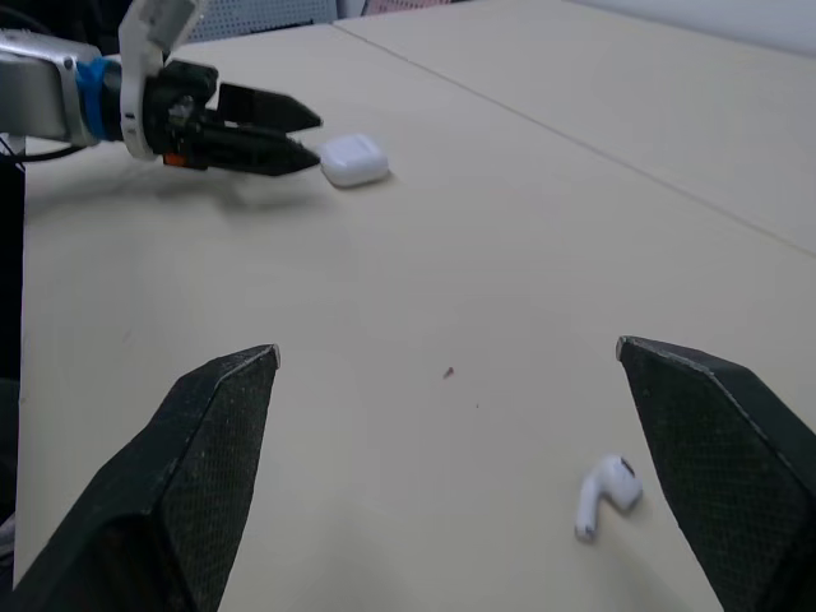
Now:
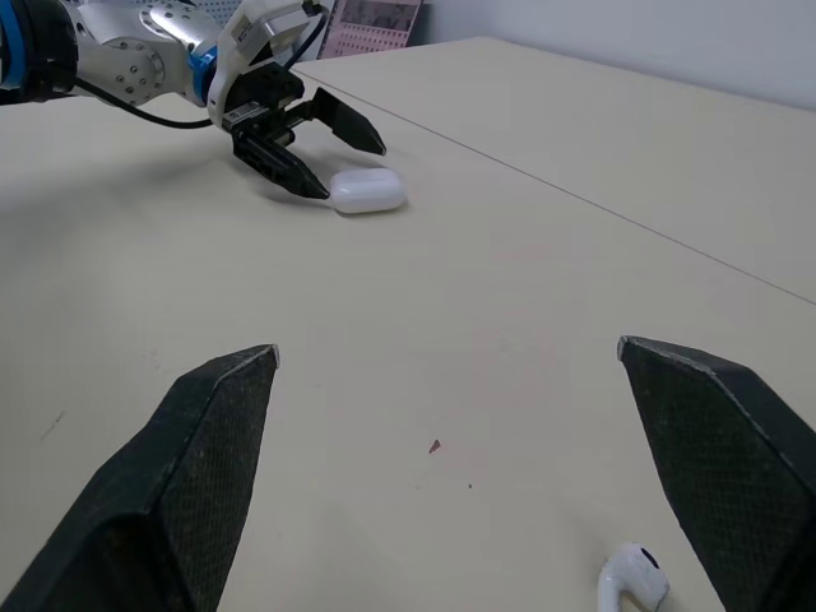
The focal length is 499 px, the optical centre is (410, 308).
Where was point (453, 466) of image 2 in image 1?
[462, 389]
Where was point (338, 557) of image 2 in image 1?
[358, 455]
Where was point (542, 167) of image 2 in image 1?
[574, 125]
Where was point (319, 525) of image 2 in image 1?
[343, 430]
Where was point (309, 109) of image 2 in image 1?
moved
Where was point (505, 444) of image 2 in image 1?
[511, 374]
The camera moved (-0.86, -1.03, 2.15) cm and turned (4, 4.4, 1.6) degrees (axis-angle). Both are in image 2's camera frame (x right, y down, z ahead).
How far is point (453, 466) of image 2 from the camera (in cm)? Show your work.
Same point in image 1: (462, 389)
Lens distortion: small
Without the rotation = (462, 389) rotated by (-4, -4.4, -1.6) degrees = (427, 424)
Parallax in y = 424 − 466 = -42 px
Pixels from centre = 424 − 308 = 116 px
Depth = (focal length × move down − pixels from centre × move ahead) / parallax = (499 × (-1.03) − 116 × 2.15) / (-42) = (-513.97 − 249.4) / (-42) = -763.37 / (-42) = 18.2 cm
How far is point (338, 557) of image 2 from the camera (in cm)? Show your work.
Same point in image 1: (358, 455)
Lens distortion: small
Without the rotation = (358, 455) rotated by (-4, -4.4, -1.6) degrees = (322, 498)
Parallax in y = 498 − 557 = -59 px
Pixels from centre = 498 − 308 = 190 px
Depth = (focal length × move down − pixels from centre × move ahead) / parallax = (499 × (-1.03) − 190 × 2.15) / (-59) = (-513.97 − 408.5) / (-59) = -922.47 / (-59) = 15.6 cm
